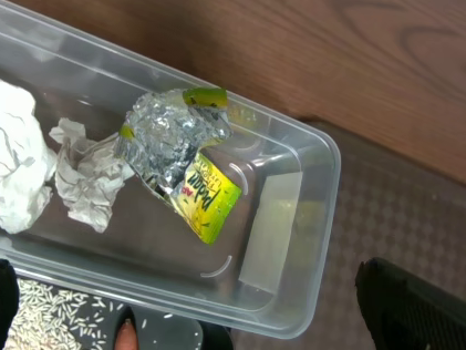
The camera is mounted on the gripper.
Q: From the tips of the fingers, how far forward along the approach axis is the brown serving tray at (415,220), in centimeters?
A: 23.1 centimeters
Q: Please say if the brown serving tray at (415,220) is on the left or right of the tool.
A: right
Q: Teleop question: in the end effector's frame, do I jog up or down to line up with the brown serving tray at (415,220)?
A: down
